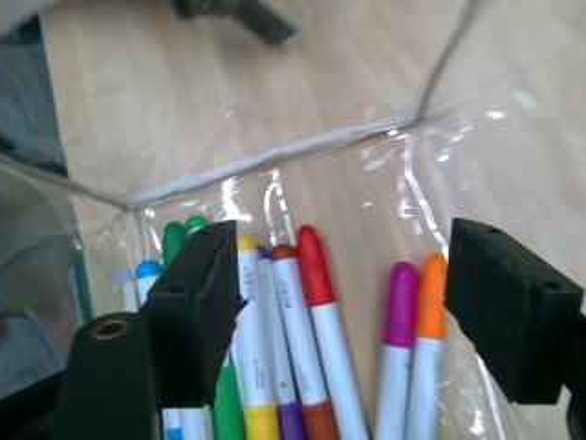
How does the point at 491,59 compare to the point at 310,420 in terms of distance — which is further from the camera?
the point at 491,59

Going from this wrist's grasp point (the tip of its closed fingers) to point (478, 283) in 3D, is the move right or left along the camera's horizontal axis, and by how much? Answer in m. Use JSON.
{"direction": "right", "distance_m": 0.029}

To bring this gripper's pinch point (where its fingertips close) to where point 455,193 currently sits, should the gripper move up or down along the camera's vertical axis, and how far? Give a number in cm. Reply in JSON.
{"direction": "up", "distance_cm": 2.3}

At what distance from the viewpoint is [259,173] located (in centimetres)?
25.6

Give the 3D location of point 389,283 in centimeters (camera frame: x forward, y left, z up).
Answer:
(23.4, -5.7, -3.8)

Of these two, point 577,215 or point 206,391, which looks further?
point 577,215

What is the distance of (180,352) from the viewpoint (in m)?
0.07

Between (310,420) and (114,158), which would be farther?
(114,158)

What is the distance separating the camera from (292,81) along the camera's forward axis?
26.8cm

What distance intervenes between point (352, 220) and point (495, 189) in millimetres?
90

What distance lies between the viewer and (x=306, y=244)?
23.2 cm

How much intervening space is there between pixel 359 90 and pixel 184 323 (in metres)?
0.23

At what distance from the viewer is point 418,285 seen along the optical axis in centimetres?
22.2

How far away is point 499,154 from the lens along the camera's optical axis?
0.24 m

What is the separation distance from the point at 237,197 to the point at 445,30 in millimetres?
179

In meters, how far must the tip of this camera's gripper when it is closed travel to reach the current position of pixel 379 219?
0.14

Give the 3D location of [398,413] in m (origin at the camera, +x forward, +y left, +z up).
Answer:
(0.205, -0.055, -0.101)

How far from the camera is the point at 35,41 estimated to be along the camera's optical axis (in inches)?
11.62

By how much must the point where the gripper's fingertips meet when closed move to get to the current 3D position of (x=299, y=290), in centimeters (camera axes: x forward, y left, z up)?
(11.6, 0.9, -3.4)

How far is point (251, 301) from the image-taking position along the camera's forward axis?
0.23 m

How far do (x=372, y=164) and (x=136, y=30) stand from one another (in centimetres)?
19.4

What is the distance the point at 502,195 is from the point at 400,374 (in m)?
0.12

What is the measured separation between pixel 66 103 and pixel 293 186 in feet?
0.56

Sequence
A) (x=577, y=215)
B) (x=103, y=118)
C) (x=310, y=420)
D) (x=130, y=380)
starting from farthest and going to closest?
(x=103, y=118) > (x=577, y=215) > (x=310, y=420) > (x=130, y=380)

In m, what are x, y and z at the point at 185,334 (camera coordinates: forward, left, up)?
(0.071, 0.019, -0.020)

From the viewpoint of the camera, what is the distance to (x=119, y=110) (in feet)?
0.90

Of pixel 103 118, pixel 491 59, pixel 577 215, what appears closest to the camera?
pixel 577 215
